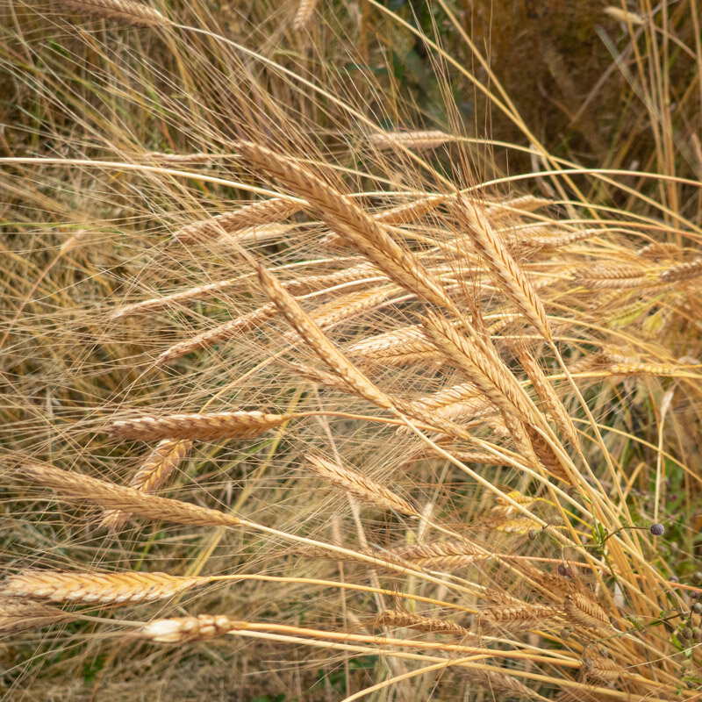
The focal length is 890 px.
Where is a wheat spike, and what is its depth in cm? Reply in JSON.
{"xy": [352, 224], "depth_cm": 30.0}
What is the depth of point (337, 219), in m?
0.300
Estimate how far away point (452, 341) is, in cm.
30.9
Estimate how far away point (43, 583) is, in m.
0.287
